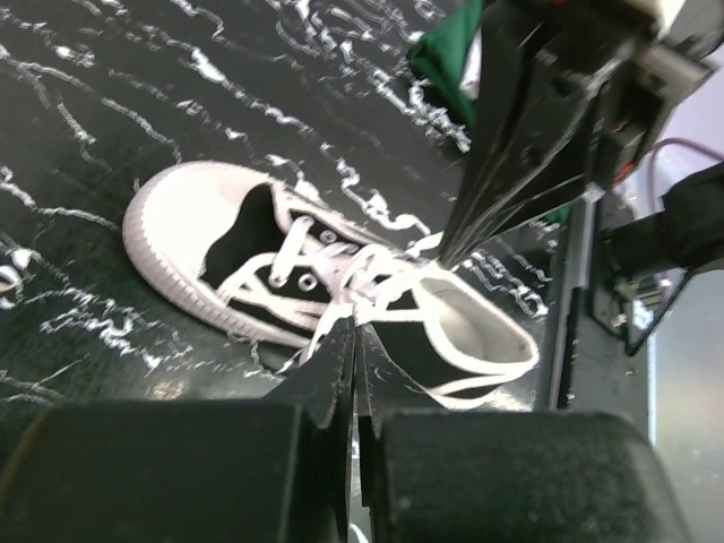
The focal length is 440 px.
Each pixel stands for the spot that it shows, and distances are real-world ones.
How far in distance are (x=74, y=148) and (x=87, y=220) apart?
4.4cm

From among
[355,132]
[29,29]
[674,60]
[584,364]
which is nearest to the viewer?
[674,60]

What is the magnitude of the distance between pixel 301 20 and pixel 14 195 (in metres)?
0.261

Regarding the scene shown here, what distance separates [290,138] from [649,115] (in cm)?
23.4

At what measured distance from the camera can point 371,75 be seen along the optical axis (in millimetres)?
395

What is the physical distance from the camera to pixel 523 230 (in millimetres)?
442

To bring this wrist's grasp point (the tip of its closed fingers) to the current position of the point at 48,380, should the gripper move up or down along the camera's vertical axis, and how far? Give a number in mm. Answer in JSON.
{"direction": "down", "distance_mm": 31}

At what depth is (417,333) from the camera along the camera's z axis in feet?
0.775

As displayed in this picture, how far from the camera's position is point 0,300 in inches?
8.21

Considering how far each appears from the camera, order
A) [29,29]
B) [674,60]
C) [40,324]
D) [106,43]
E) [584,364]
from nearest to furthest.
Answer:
[674,60] < [40,324] < [29,29] < [106,43] < [584,364]

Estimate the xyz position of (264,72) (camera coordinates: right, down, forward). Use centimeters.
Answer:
(-7.6, -15.4, 33.3)

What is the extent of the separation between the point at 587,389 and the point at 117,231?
41.1 cm

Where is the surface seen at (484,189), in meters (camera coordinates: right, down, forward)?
(0.053, -0.038, 0.195)

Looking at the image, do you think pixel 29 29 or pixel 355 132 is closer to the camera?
pixel 29 29

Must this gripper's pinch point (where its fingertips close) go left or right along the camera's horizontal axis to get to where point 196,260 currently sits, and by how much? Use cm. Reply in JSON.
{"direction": "left", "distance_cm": 8.3}

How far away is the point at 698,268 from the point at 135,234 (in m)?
0.474

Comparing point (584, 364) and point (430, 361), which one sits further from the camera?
point (584, 364)

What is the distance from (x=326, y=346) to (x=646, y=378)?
0.478 metres

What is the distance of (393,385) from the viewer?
0.090 metres

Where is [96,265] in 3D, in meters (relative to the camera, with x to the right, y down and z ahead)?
(-0.143, -0.006, 0.234)

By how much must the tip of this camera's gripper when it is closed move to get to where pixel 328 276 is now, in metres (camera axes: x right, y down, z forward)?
(-0.017, -0.019, 0.083)

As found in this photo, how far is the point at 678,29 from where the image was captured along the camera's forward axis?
0.143 meters

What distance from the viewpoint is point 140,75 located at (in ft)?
0.922

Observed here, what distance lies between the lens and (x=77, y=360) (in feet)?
0.712

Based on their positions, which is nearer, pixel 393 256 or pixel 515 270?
pixel 393 256

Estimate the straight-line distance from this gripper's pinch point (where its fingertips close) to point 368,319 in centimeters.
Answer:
8.3

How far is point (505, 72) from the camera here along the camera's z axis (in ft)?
0.519
